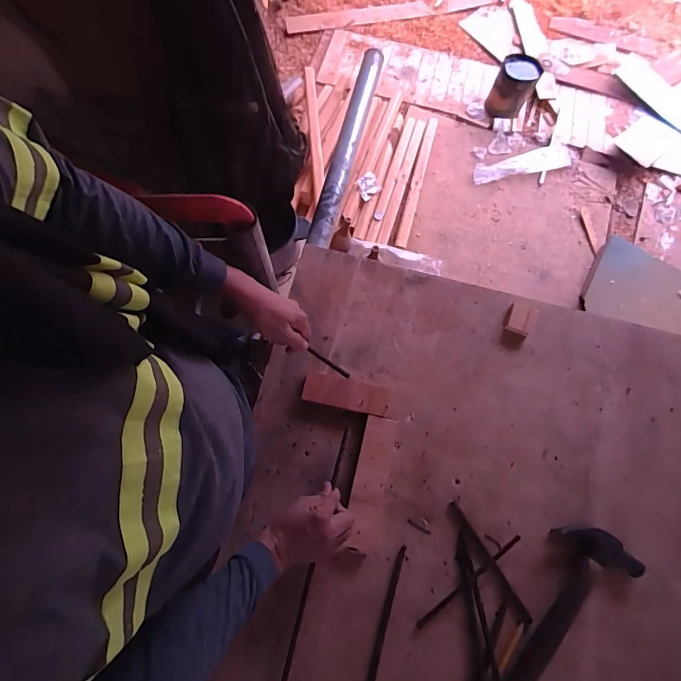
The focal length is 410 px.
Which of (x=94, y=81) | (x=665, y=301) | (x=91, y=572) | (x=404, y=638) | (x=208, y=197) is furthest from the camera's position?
(x=665, y=301)

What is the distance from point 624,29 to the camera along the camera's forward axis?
2.025 metres

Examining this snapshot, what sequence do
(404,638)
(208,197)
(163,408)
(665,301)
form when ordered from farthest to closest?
(665,301) > (404,638) > (208,197) > (163,408)

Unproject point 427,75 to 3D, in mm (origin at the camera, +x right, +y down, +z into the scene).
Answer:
(407, -1240, 1908)

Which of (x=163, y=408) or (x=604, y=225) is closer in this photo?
(x=163, y=408)

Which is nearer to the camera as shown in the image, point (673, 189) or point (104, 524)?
point (104, 524)

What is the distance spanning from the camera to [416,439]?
0.679 m

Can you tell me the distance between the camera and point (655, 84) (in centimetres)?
193.3

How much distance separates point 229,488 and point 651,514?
2.208ft

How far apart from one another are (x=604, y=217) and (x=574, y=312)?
1309 mm

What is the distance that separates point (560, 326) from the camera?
727 mm

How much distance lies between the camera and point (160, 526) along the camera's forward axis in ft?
0.928

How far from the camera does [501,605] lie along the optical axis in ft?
2.040

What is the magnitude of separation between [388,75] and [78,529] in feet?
7.089

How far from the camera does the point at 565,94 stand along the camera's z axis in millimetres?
1913

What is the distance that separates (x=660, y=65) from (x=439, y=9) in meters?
1.098

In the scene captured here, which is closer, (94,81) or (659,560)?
(659,560)

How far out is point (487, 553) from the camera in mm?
629

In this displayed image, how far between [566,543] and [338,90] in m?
1.881

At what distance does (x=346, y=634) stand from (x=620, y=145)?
2.160 metres

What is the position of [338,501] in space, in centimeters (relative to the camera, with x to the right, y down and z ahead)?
(-0.4, 23.9, 60.7)

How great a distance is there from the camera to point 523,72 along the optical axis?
1681 millimetres

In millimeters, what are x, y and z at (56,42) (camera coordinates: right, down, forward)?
(-581, -611, 836)
